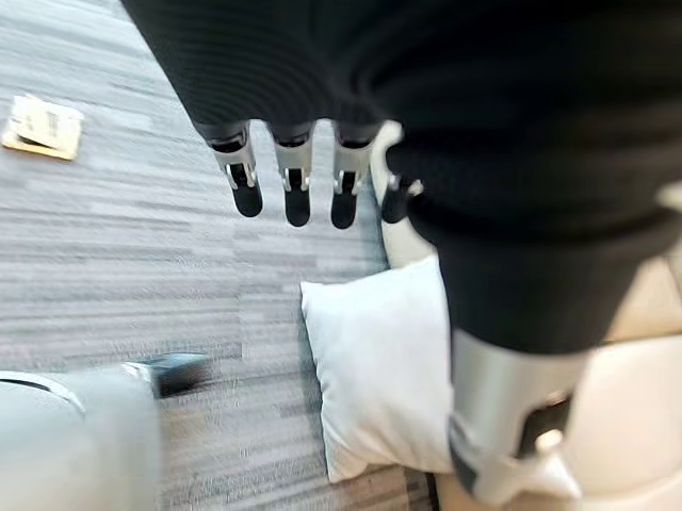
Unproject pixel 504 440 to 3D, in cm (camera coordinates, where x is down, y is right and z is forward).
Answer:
(3.6, 3.5, 7.4)

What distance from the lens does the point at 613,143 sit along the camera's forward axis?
0.148 ft

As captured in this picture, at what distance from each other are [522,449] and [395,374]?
19.95 inches

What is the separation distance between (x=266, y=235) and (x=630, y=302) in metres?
0.66

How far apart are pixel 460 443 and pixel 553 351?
0.122 feet

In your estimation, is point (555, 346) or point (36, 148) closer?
point (555, 346)

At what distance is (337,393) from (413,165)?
63.2 centimetres

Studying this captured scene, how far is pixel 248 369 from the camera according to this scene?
61.6cm

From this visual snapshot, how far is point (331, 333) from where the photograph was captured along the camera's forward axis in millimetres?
661

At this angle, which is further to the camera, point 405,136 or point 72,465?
point 72,465

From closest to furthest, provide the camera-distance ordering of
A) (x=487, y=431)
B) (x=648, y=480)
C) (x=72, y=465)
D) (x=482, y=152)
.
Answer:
(x=482, y=152), (x=487, y=431), (x=72, y=465), (x=648, y=480)

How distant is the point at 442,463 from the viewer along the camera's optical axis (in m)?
0.54

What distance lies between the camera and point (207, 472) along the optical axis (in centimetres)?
55.9

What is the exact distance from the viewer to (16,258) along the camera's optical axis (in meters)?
0.49

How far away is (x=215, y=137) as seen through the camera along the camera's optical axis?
12.1 cm

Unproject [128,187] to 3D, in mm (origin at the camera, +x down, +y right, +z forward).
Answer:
(-153, -382, 581)

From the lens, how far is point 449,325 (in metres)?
0.08
